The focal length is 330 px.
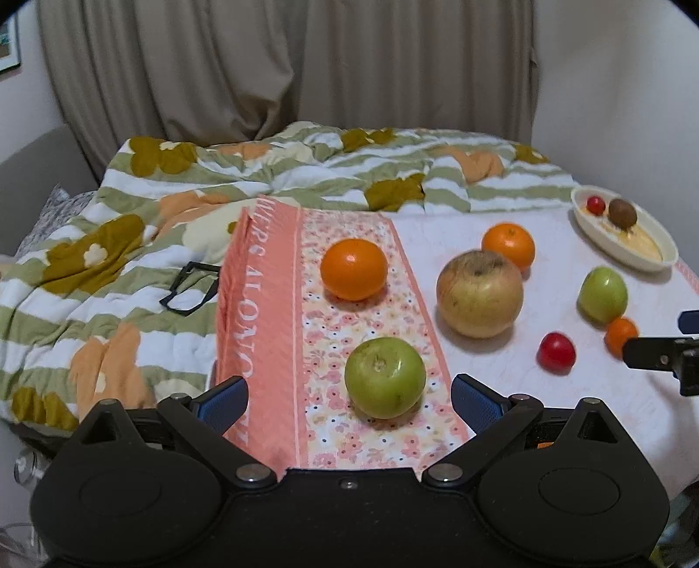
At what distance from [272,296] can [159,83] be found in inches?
49.98

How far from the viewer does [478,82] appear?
1.193 meters

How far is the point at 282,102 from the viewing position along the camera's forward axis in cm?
113.6

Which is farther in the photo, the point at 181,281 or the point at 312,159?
the point at 312,159

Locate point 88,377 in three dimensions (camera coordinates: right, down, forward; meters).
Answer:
(-0.494, 0.138, 0.460)

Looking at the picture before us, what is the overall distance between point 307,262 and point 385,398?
191 mm

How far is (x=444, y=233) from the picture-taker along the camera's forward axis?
36.7 cm

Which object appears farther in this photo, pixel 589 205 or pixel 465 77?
pixel 465 77

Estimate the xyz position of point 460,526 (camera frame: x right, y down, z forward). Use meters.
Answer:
(0.019, 0.039, 0.046)

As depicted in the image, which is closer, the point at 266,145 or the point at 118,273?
the point at 118,273

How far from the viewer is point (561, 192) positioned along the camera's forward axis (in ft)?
2.672

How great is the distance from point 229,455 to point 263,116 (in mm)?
1393

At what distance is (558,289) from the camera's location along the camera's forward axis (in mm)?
294

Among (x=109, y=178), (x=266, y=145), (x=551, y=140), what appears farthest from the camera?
(x=551, y=140)

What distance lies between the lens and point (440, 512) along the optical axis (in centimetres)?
5.0

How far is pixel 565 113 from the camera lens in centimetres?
95.7

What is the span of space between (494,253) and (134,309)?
64.4 centimetres

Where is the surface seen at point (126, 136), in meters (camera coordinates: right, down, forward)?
(-0.996, -0.749, 1.052)

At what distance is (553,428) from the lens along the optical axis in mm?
84

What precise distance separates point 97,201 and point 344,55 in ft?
3.615

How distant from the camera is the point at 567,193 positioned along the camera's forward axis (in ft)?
2.659

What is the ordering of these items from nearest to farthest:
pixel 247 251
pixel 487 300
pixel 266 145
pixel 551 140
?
pixel 487 300, pixel 247 251, pixel 266 145, pixel 551 140

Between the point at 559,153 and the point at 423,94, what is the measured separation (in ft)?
2.165
